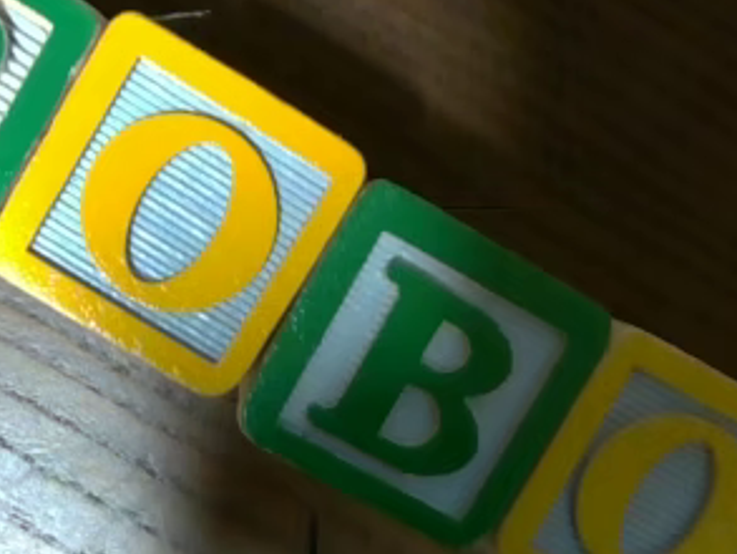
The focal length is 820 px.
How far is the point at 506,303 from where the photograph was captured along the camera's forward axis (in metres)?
0.09

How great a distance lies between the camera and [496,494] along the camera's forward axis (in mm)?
88

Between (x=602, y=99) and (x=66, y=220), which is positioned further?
(x=602, y=99)

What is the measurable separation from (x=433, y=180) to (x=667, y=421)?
4.4 centimetres

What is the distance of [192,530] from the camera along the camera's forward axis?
0.373 feet

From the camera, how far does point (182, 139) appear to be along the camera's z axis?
81mm

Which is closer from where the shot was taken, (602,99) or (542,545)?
(542,545)

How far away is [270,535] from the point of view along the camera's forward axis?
4.54 inches

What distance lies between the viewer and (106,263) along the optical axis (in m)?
0.08

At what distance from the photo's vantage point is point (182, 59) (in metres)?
0.08

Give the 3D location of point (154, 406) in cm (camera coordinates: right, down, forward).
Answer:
(-3.0, 1.8, 11.2)

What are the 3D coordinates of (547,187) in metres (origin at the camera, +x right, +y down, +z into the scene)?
(0.024, -0.012, 0.117)

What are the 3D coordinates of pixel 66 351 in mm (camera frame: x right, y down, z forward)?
(-42, 10, 109)

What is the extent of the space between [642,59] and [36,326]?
0.09 m

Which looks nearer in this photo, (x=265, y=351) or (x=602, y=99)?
(x=265, y=351)

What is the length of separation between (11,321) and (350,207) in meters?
0.05

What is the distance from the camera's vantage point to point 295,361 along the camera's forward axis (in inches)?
3.30

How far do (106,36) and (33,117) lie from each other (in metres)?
0.01

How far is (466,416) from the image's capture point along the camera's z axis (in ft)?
0.28

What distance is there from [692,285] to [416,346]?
0.177 ft
